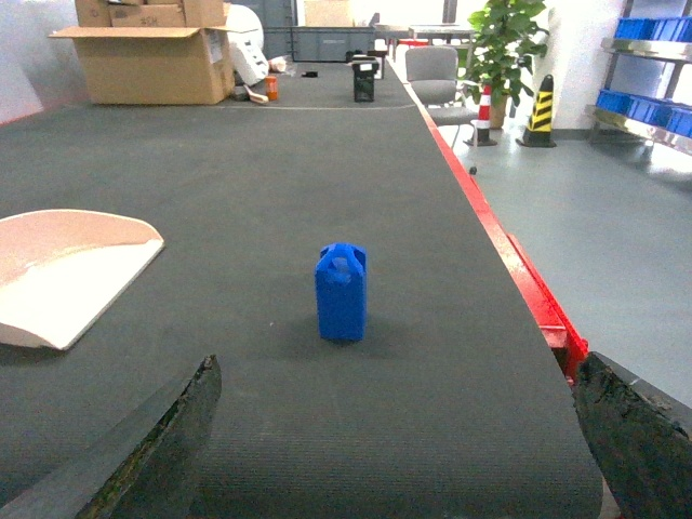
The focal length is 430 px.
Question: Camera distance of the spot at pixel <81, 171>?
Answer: Close to 0.916 m.

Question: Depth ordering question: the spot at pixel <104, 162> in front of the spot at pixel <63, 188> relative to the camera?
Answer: no

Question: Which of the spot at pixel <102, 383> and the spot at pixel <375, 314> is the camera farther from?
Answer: the spot at pixel <375, 314>

